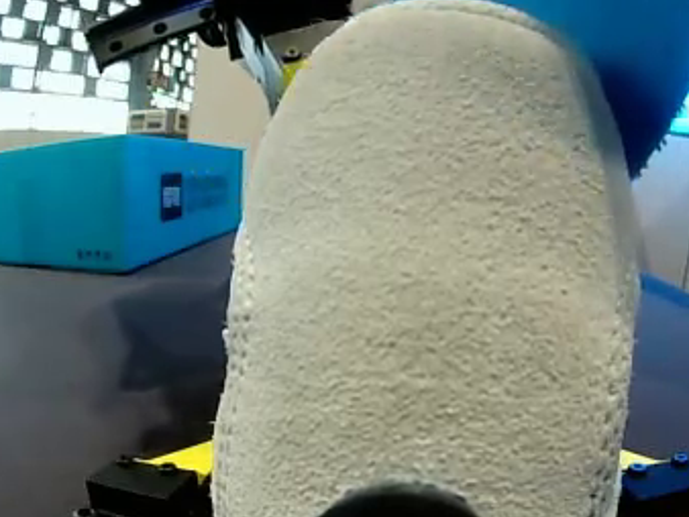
Operator: As seen in the photo, which lies farther from the camera: the point at (202, 171) or the point at (374, 381)?
Robot: point at (202, 171)
Operator: Can you tell how far the point at (47, 288) is from the camera? (Unit: inches) Roughly is fine. Number only.
Robot: 14
Operator: how far the point at (190, 357) from the point at (111, 94)
(Unit: inches) Roughly is fine. Number only.
Robot: 262
Operator: how far is the point at (202, 171) from the point at (374, 381) in real life
(Unit: inches) Roughly is fine. Number only.
Robot: 23
Operator: What's the depth of the point at (68, 298) in this frame? (Unit: inches) Roughly is fine. Number only.
Robot: 13
Operator: Does the point at (68, 155) or the point at (111, 94) sit farther from the camera?
Robot: point at (111, 94)
Operator: What's the z-distance of the point at (190, 357) from the camera? (Unit: inches) Roughly is fine. Number only.
Robot: 9
Operator: How far would I have to move to get from the point at (68, 155) to the point at (68, 298) in a straight line? (Unit: inches) Roughly is fine. Number only.
Robot: 6
